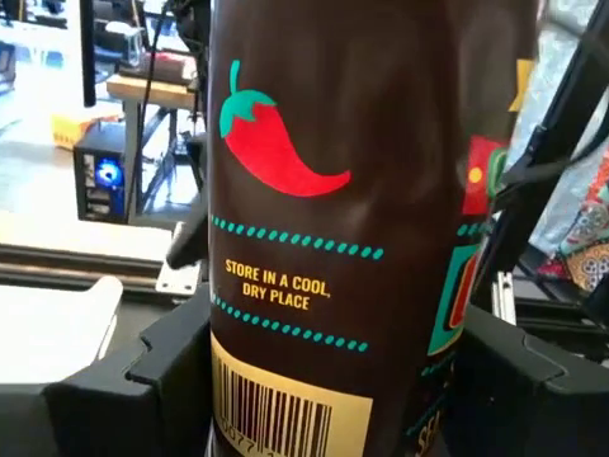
From this vantage point, how far off is the surface at (261, 382) in millimetres? Answer: 70 mm
Please tell me the depth of the surface at (174, 408) as seen from the camera. Report lengths in millimetres. Answer: 65 mm
Estimate the distance that separates the surface at (497, 220) and the surface at (503, 293). Report lengths in millimetres. Answer: 101 mm
Please report the distance between the lens and the surface at (497, 220). Report lengths in millimetres. Answer: 543 mm
Distance, the surface at (36, 75) to the surface at (490, 306) in millimetres? Answer: 4841 mm
how far is it the surface at (364, 418) to the surface at (261, 382)
Report lengths in millimetres. Answer: 18 mm
